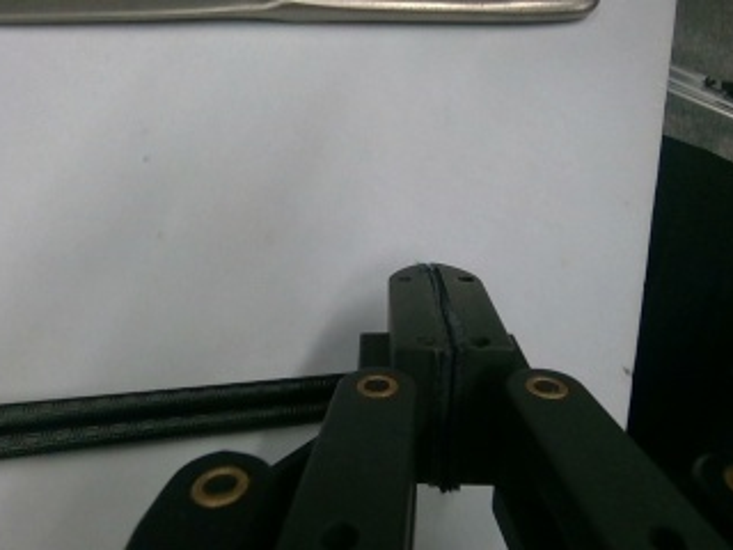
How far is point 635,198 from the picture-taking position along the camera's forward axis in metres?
0.14

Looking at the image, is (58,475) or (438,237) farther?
(438,237)

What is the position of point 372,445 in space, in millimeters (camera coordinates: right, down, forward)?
(1, 20, 59)

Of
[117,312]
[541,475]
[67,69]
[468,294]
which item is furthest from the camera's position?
[67,69]

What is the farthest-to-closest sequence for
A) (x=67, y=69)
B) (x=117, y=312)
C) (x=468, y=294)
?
(x=67, y=69)
(x=117, y=312)
(x=468, y=294)

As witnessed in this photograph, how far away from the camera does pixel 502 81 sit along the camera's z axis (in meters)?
0.15

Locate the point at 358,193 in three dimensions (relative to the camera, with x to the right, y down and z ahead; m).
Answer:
(-0.002, -0.021, 0.131)

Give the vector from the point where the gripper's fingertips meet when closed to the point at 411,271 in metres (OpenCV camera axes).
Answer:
(-0.004, -0.008, 0.001)

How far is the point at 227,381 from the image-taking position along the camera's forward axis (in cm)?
10.9

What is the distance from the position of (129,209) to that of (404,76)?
85 millimetres

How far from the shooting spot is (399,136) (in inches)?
5.49

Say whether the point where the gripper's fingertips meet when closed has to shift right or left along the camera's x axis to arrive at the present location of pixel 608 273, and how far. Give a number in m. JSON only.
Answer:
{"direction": "right", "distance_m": 0.051}

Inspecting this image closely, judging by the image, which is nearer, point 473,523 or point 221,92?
point 473,523

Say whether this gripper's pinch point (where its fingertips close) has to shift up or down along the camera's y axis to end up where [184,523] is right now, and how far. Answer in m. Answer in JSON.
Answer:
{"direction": "down", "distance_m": 0.018}

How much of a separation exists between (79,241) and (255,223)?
0.130ft

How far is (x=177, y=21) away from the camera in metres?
0.14

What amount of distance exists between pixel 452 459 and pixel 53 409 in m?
0.08

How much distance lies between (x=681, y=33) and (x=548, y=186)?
1.37 m

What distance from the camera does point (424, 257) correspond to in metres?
0.13

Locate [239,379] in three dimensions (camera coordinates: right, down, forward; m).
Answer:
(-0.028, 0.023, 0.110)

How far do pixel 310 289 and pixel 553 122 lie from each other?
0.09m

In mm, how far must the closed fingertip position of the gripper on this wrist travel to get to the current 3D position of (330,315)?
23

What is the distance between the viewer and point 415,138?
140mm

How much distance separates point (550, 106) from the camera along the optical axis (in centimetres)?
15.1

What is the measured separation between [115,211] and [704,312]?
0.839ft

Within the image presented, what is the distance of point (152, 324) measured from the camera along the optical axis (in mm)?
112

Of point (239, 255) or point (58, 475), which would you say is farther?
point (239, 255)
